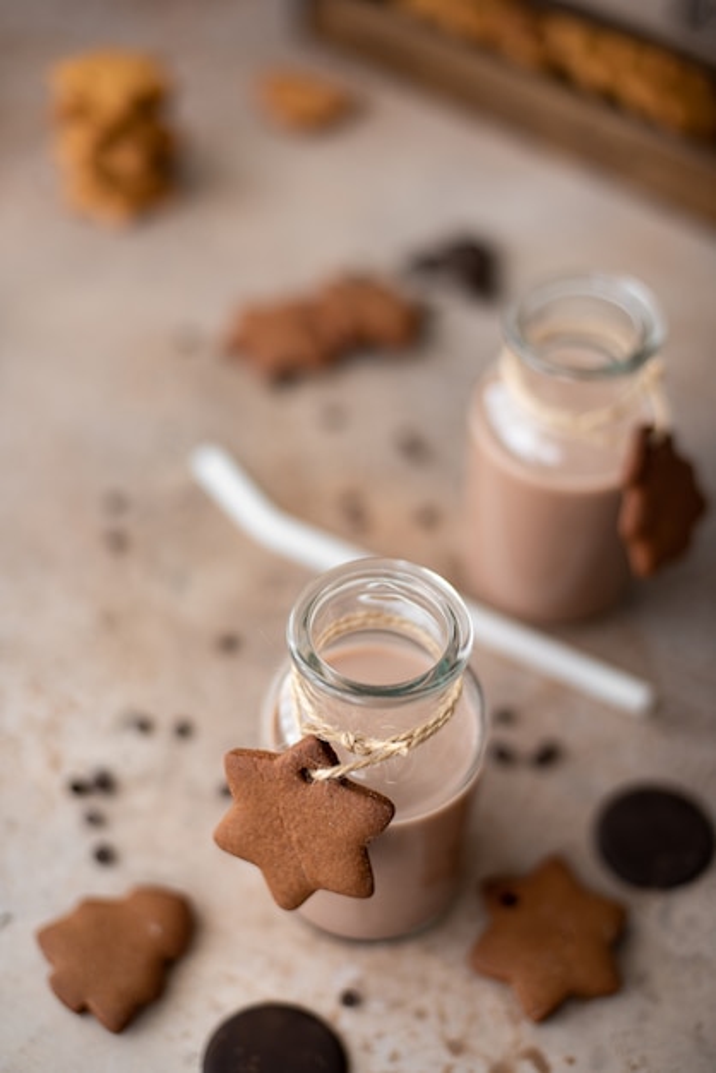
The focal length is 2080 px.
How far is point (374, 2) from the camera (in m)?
0.949
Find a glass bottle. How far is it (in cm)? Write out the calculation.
Position in the image: (386, 693)
Edges: (372, 559), (410, 929)
Apparent span = sqrt((410 - 372)^2 + (929 - 559)^2) = 372 px
Real span: about 11.0 cm
Distance from the camera = focal length * real span / apparent span = 2080 * 11.0 / 372 = 61.5 cm
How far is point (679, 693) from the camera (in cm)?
71.5
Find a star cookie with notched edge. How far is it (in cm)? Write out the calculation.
Position in the image: (302, 821)
Edges: (226, 760), (372, 881)
Apparent span = sqrt((372 - 226)^2 + (881 - 760)^2) = 190 px
Real span: about 5.4 cm
Distance from the camera = focal length * real span / apparent span = 2080 * 5.4 / 190 = 59.1 cm
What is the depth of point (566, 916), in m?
0.653
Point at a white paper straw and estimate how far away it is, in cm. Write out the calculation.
Position in the image: (341, 551)
Edges: (190, 465), (650, 708)
Apparent span = sqrt((650 - 190)^2 + (708 - 465)^2) = 520 px
Real span: about 18.8 cm
Distance from the camera = focal length * real span / apparent span = 2080 * 18.8 / 520 = 75.2 cm
